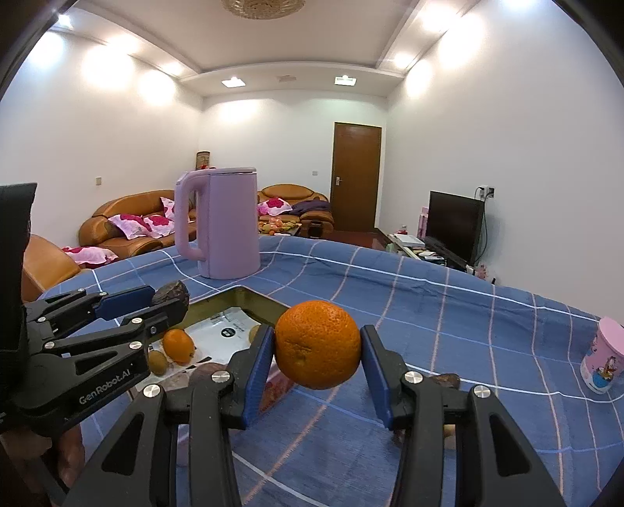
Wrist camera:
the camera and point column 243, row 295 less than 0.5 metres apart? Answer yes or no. yes
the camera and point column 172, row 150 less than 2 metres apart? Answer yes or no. no
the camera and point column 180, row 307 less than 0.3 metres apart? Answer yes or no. yes
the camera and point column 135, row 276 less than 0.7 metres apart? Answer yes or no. yes
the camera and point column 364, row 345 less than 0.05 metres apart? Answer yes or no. no
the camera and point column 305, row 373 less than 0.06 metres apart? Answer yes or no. no
